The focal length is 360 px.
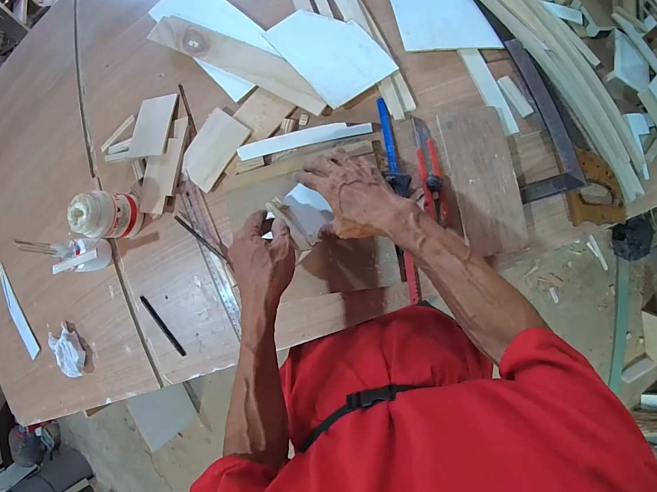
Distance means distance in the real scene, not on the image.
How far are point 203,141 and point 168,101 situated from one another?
0.424 feet

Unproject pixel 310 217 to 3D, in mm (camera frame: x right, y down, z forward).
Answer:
(-25, -41, 511)

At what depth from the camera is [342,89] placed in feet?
1.630

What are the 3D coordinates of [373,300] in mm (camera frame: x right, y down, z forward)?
(66, 80, 517)

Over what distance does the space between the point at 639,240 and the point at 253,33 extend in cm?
149.0

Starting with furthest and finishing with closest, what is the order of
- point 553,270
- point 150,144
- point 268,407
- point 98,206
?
point 553,270, point 150,144, point 98,206, point 268,407

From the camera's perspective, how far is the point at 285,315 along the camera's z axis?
0.554 meters

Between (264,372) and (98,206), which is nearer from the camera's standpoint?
(264,372)

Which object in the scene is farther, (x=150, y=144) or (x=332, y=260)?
(x=150, y=144)

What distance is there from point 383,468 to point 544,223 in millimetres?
432

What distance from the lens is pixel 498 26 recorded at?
452mm

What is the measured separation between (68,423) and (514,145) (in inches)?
100.56

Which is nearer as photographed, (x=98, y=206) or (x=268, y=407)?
(x=268, y=407)

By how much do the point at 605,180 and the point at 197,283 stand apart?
2.266 feet

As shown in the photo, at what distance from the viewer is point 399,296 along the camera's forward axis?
512 millimetres

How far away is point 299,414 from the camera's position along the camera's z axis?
418 mm

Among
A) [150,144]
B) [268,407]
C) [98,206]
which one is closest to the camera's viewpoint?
[268,407]

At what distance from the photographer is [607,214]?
1.420ft

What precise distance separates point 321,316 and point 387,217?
213 millimetres

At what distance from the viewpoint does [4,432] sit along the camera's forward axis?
1402mm

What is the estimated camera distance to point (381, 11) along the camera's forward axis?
516 mm

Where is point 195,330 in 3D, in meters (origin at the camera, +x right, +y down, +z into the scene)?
(-0.230, 0.141, 0.575)

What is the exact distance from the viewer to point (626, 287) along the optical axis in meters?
1.096
